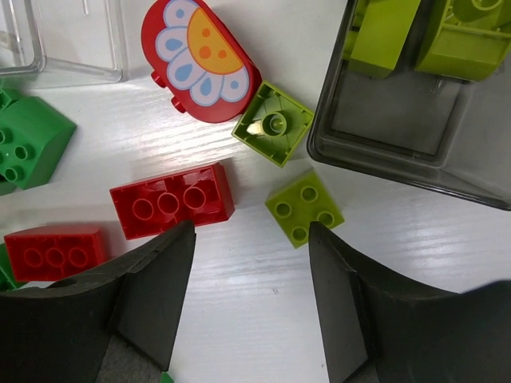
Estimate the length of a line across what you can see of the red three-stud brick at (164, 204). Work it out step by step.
Real span ≈ 6.6 cm
Endpoints: (118, 216), (230, 189)
Apparent span = √((230 − 118)² + (216 − 189)²) = 115 px
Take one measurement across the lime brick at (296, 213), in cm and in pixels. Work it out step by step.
Real span ≈ 3.3 cm
Endpoints: (278, 225), (329, 193)
Apparent span = √((329 − 278)² + (225 − 193)²) = 60 px
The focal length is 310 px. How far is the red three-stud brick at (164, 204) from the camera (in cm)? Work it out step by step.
Distance = focal length × real span / apparent span = 310 × 6.6 / 115 = 17.8 cm
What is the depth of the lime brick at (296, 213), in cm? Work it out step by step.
Distance = focal length × real span / apparent span = 310 × 3.3 / 60 = 17.1 cm
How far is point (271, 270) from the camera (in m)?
0.20
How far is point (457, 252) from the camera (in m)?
0.18
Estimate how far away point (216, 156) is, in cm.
18.6
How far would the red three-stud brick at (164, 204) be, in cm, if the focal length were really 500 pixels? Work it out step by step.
Distance = focal length × real span / apparent span = 500 × 6.6 / 115 = 28.7 cm
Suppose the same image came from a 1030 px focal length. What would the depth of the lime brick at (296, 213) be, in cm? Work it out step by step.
Distance = focal length × real span / apparent span = 1030 × 3.3 / 60 = 56.6 cm
